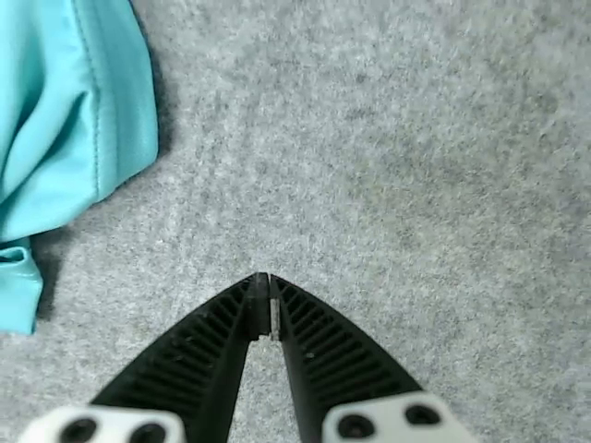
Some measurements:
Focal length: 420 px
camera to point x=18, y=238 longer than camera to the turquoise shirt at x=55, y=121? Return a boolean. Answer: True
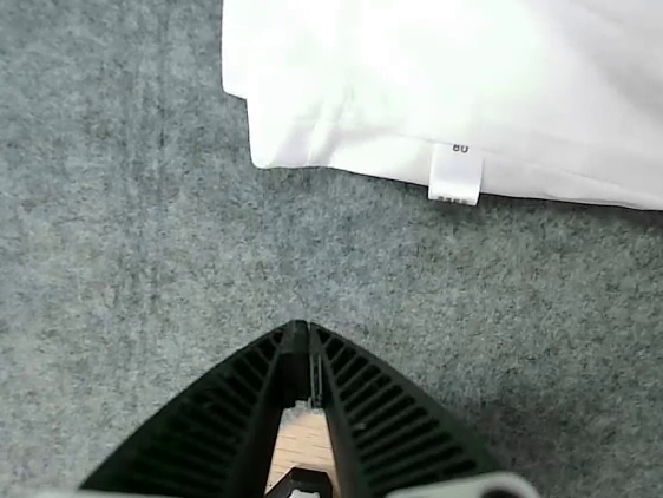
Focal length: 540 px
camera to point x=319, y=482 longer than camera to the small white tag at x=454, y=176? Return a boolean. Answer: True
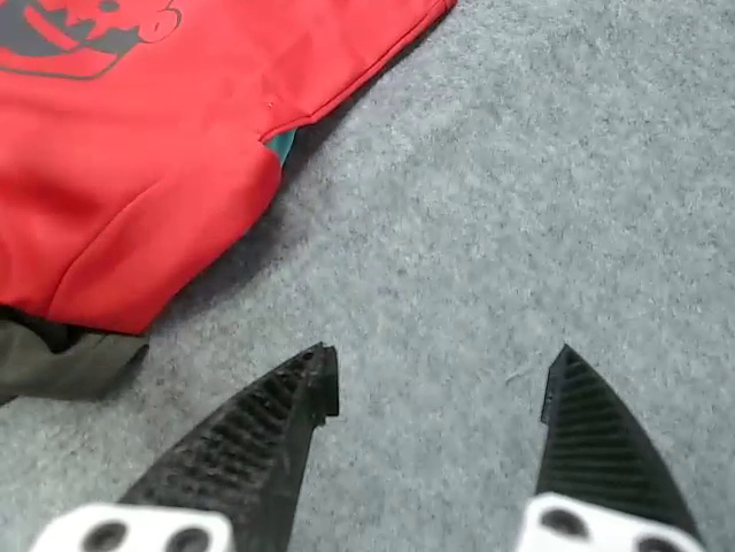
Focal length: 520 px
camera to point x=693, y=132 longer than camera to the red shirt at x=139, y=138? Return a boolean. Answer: True
